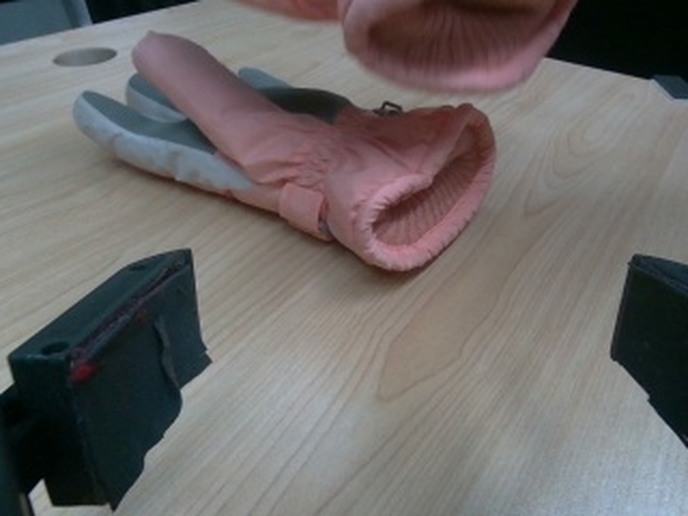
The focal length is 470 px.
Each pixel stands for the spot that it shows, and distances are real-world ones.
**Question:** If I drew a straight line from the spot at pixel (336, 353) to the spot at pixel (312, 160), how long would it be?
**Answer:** approx. 8.2 centimeters

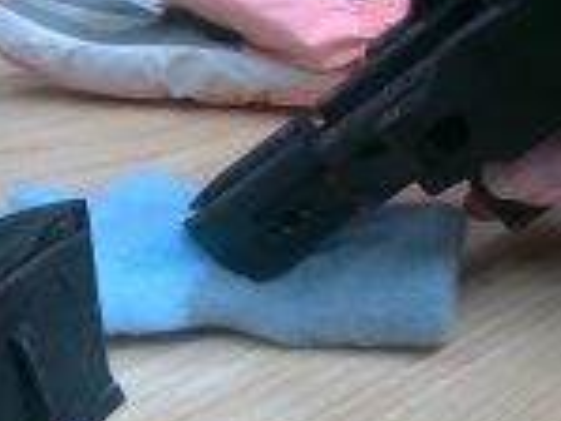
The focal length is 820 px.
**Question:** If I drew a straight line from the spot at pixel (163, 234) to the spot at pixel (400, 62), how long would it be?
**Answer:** approx. 8.0 centimeters

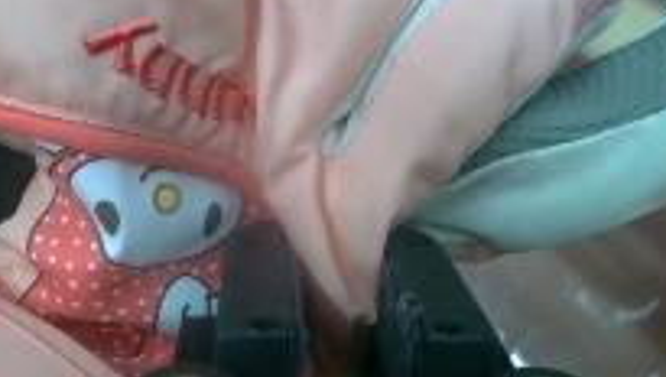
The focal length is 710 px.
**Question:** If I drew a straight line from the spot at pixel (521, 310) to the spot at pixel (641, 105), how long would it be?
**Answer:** approx. 13.8 centimeters

